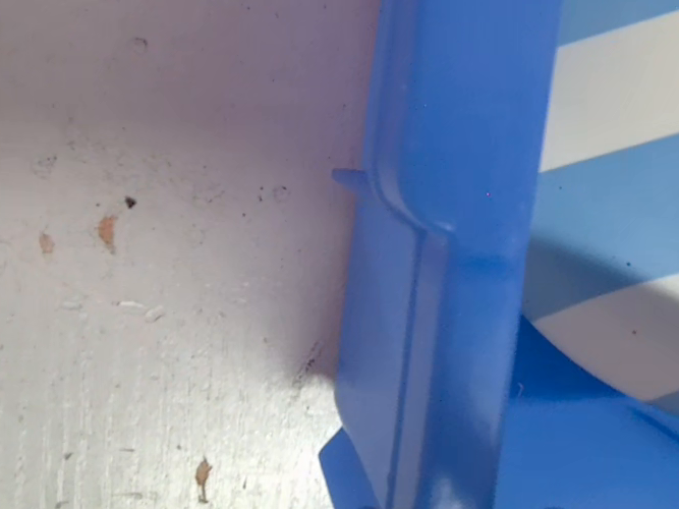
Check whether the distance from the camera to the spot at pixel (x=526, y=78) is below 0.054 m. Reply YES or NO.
NO
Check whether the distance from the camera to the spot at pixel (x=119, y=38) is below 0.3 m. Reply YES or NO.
YES
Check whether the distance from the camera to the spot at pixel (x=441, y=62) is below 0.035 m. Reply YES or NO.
NO
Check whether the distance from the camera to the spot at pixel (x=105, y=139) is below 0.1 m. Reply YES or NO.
NO
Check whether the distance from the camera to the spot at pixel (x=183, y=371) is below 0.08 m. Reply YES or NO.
NO
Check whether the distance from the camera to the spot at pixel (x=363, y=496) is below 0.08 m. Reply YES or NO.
NO
